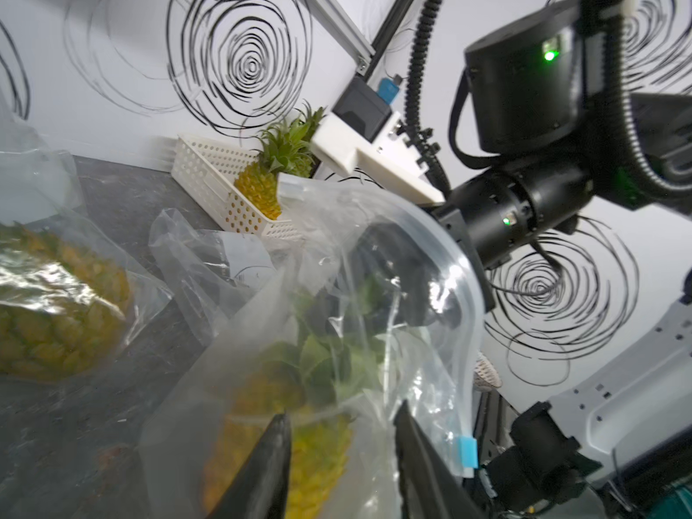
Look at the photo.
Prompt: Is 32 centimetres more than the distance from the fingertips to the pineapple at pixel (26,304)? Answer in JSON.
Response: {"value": true}

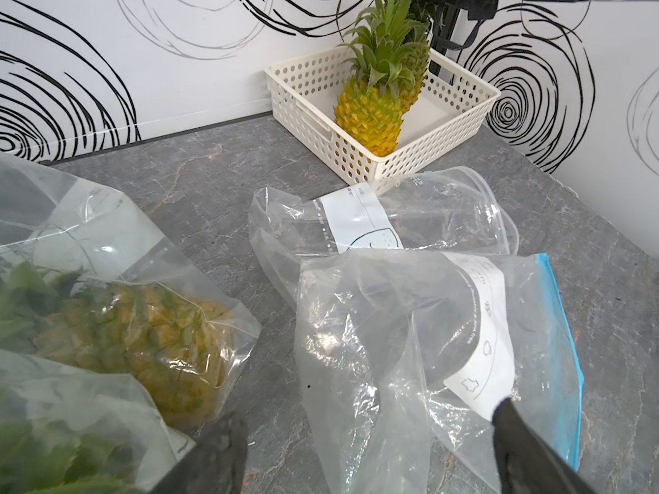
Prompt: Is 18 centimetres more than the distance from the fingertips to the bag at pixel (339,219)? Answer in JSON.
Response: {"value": false}

